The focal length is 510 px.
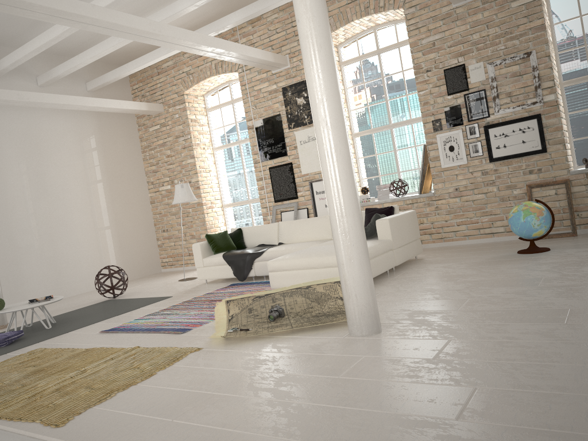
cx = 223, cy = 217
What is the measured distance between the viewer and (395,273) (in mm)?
6188

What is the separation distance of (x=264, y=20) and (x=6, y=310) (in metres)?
6.64

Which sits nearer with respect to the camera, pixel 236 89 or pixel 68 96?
pixel 68 96

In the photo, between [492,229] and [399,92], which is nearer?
[492,229]

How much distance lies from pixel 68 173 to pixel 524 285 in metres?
8.16

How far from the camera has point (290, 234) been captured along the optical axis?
7.96m

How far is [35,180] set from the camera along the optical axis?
954cm

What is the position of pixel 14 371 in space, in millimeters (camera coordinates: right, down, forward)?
(-1837, 1349, 4503)

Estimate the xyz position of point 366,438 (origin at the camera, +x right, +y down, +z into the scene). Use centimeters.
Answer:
(61, 95, 220)

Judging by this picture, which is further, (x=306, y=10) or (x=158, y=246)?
(x=158, y=246)

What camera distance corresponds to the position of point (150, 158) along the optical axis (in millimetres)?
11595

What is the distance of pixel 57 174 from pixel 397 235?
6538 mm

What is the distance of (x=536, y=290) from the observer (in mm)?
4215

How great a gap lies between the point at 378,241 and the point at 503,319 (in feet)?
8.41

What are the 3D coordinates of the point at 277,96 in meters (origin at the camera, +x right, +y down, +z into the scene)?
(0.99, -2.23, 9.42)

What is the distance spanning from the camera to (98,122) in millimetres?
10880

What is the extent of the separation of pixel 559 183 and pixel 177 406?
637 cm

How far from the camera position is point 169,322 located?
5.53 metres

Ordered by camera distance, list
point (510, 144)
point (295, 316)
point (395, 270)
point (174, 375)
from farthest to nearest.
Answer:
point (510, 144) > point (395, 270) > point (295, 316) > point (174, 375)

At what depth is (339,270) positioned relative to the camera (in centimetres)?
383

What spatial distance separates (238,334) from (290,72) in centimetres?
609

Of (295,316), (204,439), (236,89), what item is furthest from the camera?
(236,89)

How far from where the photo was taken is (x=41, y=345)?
5462mm
